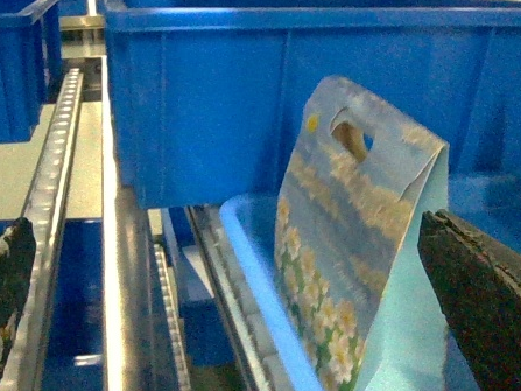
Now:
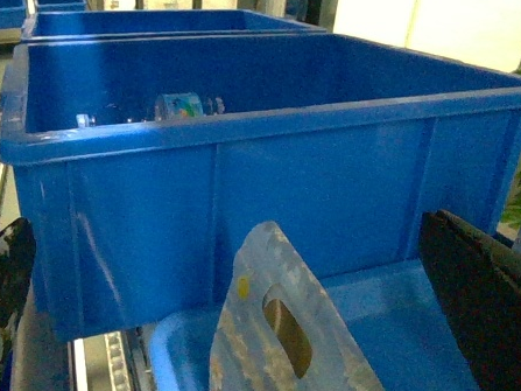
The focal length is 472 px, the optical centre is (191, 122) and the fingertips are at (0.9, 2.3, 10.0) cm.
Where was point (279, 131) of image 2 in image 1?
[343, 23]
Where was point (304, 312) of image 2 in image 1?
[368, 117]
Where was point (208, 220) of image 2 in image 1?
[276, 103]
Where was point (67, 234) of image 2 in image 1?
[156, 102]
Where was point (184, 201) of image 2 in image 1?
[257, 83]
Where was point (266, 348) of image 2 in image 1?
[332, 158]
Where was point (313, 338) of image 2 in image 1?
[375, 130]
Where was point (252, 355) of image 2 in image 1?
[319, 172]
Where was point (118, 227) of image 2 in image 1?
[199, 102]
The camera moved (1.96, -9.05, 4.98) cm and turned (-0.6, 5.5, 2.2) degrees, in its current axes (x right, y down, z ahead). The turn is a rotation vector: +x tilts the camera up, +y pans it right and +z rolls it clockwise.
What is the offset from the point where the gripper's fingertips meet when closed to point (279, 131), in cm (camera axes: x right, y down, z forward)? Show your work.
Match in image 1: (343, 23)
Lens distortion: small
Corrected for the turn = (343, 23) rotated by (0.6, -5.5, -2.2) degrees = (291, 16)
Disparity in y = 16 - 131 = -115 px
Pixels from centre = 16 - 122 = -106 px
Depth = (focal length · move down - pixels from centre · move ahead) / disparity = (472 · (-9.05) - (-106) · 4.98) / (-115) = (-4271.6 - (-527.88)) / (-115) = -3743.72 / (-115) = 32.6 cm
Right of the camera = (x - centre x) · depth / focal length = (279 - 191) · 32.6 / 472 = 6.1 cm
Down from the camera = (y - centre y) · depth / focal length = (131 - 122) · 32.6 / 472 = 0.6 cm
From the fingertips = (right, down, depth) - fingertips = (6.1, 0.6, 32.6) - (0.9, 2.3, 10.0) = (5.2, -1.7, 22.6) cm
Between the fingers? no
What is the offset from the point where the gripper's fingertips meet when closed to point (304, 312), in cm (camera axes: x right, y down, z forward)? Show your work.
Match in image 1: (368, 117)
Lens distortion: small
Corrected for the turn = (368, 117) rotated by (0.6, -5.5, -2.2) degrees = (318, 107)
Disparity in y = 107 - 312 = -205 px
Pixels from centre = 107 - 122 = -15 px
Depth = (focal length · move down - pixels from centre · move ahead) / disparity = (472 · (-9.05) - (-15) · 4.98) / (-205) = (-4271.6 - (-74.7)) / (-205) = -4196.9 / (-205) = 20.5 cm
Right of the camera = (x - centre x) · depth / focal length = (304 - 191) · 20.5 / 472 = 4.9 cm
Down from the camera = (y - centre y) · depth / focal length = (312 - 122) · 20.5 / 472 = 8.3 cm
From the fingertips = (right, down, depth) - fingertips = (4.9, 8.3, 20.5) - (0.9, 2.3, 10.0) = (4.0, 6.0, 10.5) cm
Between the fingers? no
